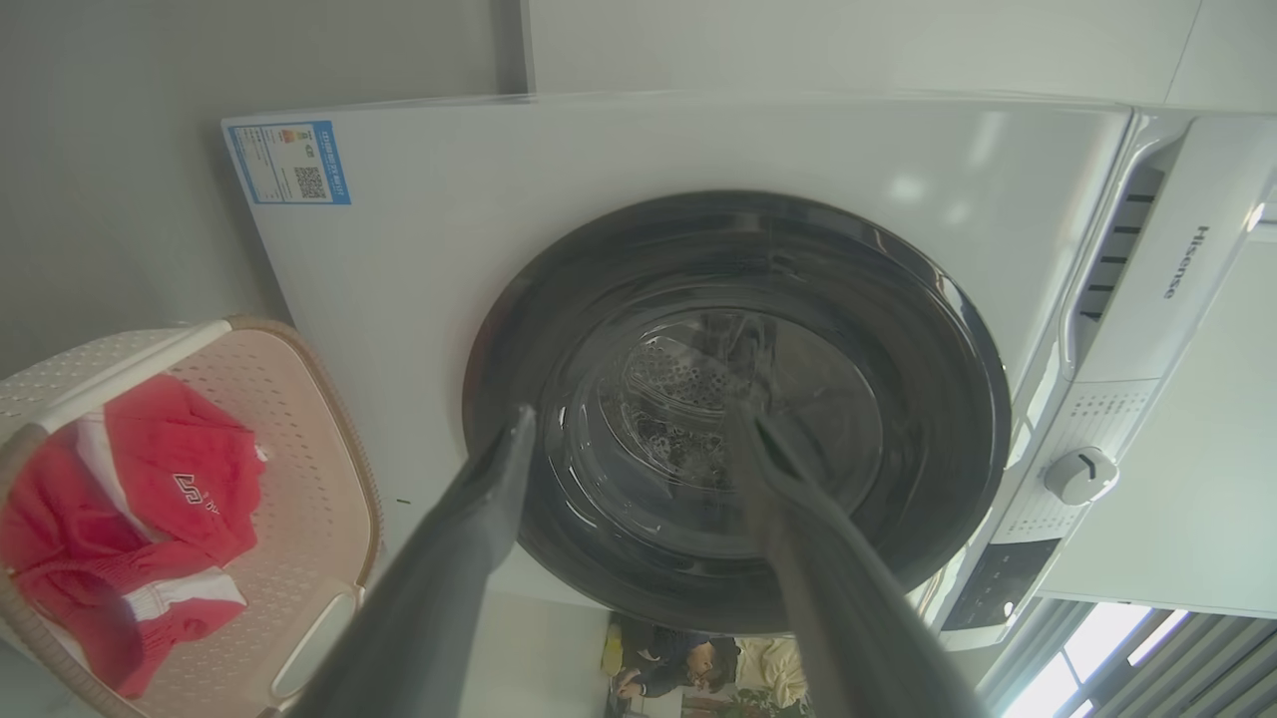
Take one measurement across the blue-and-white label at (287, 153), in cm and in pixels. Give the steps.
Physical size ~ 6.5 cm
Endpoints: (286, 124), (291, 202)
Apparent size = sqrt((291 - 286)**2 + (202 - 124)**2) = 78 px
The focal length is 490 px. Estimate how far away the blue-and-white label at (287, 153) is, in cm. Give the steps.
Depth = focal length * physical size / apparent size = 490 * 6.5 / 78 = 40.8 cm
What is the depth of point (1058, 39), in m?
0.69
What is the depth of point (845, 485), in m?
0.47
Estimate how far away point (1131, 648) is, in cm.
208.9
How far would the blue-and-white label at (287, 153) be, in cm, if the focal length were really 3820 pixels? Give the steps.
Depth = focal length * physical size / apparent size = 3820 * 6.5 / 78 = 318.3 cm
